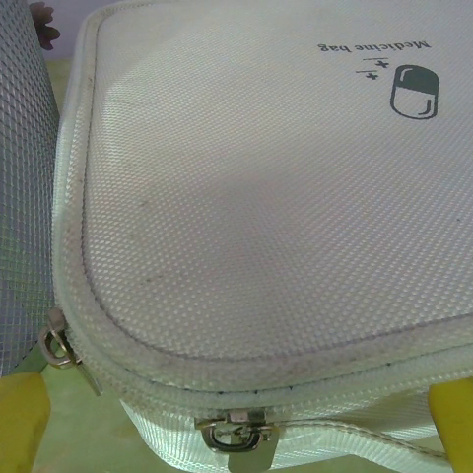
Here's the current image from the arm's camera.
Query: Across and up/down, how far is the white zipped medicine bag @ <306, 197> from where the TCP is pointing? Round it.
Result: 0.02 meters right, then 0.04 meters up
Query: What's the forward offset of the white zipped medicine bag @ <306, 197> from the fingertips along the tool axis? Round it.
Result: about 0.03 meters
